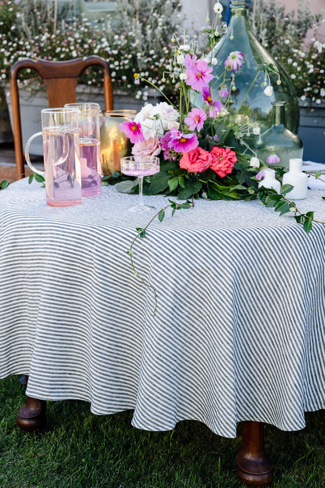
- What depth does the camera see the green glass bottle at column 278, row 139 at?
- The camera is 7.7 feet from the green glass bottle at column 278, row 139.
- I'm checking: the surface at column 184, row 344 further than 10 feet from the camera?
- no
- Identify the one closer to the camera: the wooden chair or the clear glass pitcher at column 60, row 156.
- The clear glass pitcher sits closer.
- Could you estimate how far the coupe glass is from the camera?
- It's about 7.0 feet away.
